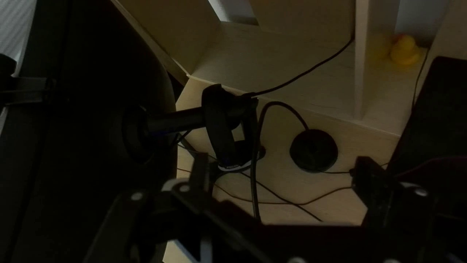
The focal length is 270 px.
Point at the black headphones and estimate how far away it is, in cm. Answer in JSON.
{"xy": [220, 135], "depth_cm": 53.0}
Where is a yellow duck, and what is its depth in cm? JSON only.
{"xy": [405, 51], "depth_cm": 69.5}
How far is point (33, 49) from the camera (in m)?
0.416
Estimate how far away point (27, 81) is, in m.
0.378
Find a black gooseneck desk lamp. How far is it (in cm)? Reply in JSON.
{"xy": [314, 151], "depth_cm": 71.6}
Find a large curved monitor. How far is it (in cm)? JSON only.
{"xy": [91, 91], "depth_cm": 46.6}
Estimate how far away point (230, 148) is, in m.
0.543
